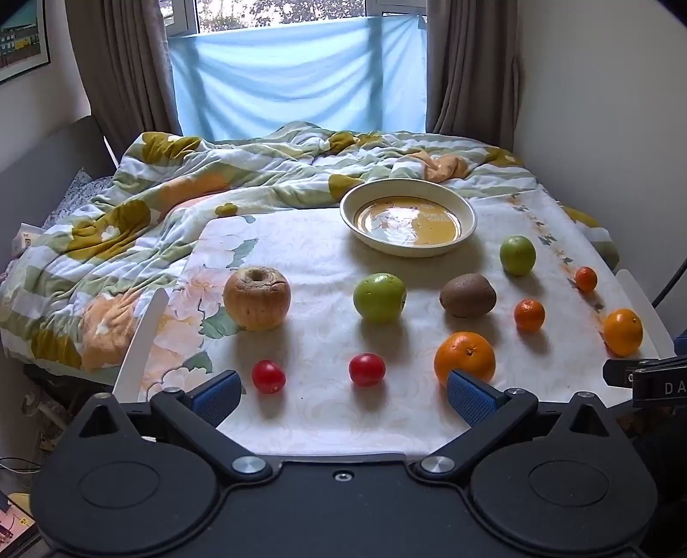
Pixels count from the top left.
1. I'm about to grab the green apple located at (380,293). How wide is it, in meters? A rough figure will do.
About 0.05m across.
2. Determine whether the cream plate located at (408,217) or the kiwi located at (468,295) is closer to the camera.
The kiwi, by the look of it.
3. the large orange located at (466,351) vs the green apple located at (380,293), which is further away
The more distant is the green apple.
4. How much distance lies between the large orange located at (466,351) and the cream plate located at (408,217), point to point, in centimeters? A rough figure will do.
They're about 27cm apart.
